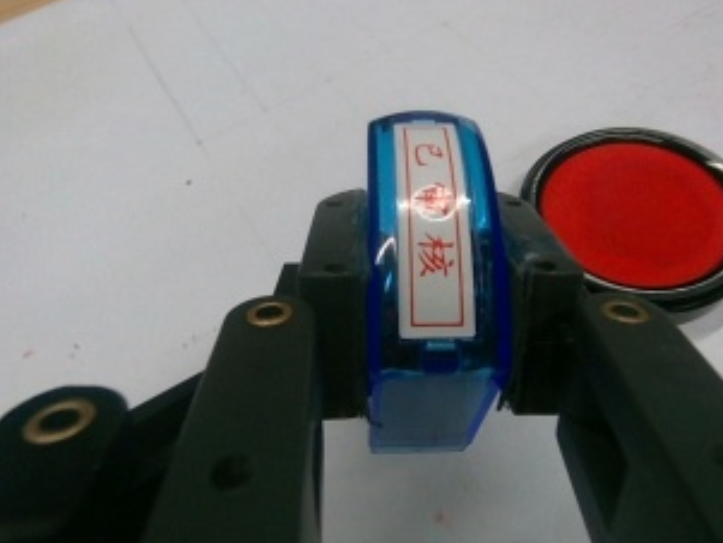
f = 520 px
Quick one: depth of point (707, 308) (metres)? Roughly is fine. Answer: 0.15
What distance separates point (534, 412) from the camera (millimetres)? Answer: 90
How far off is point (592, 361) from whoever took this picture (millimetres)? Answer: 72
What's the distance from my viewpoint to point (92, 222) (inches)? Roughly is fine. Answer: 8
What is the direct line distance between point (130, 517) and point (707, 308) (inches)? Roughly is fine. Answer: 6
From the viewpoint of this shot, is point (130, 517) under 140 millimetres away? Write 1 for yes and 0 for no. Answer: 1
